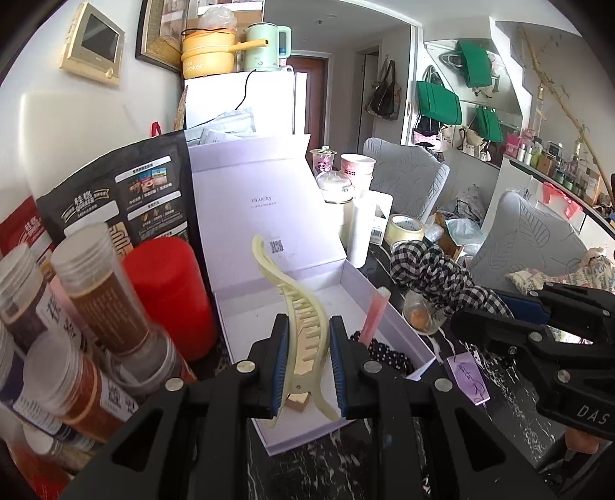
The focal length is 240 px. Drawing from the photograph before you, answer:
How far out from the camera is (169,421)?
0.048 m

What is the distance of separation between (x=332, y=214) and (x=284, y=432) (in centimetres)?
36.8

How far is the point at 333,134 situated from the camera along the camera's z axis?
3301 mm

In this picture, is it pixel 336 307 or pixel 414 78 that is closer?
pixel 336 307

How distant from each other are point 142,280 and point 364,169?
50.0 centimetres

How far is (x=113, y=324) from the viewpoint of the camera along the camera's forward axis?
0.441 feet

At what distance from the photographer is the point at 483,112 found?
56.75 inches

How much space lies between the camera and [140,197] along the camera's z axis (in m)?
0.252

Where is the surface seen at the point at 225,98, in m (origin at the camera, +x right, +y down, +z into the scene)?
(-0.318, -0.637, 0.731)

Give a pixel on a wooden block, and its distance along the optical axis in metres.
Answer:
(298, 402), 0.218 metres

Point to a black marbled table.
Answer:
(346, 454)

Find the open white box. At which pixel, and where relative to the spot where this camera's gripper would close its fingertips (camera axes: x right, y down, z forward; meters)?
(400, 331), offset (0.130, 0.063, 0.168)

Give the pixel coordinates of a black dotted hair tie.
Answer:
(386, 356)

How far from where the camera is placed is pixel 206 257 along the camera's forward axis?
0.327 metres

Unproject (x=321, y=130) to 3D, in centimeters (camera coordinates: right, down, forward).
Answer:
(25.9, -217.4, 352.6)

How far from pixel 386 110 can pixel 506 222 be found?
1839mm

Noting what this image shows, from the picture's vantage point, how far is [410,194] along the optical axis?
688 millimetres

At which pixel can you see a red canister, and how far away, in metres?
(169, 292), 0.213 metres

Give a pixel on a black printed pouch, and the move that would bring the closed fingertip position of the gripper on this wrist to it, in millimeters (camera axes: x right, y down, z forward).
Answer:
(127,200), offset (-234, -113, 106)

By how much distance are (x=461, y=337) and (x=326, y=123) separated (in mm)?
3948

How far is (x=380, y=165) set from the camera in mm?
831

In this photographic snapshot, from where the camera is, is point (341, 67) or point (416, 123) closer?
point (416, 123)

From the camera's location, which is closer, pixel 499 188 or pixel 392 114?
pixel 499 188
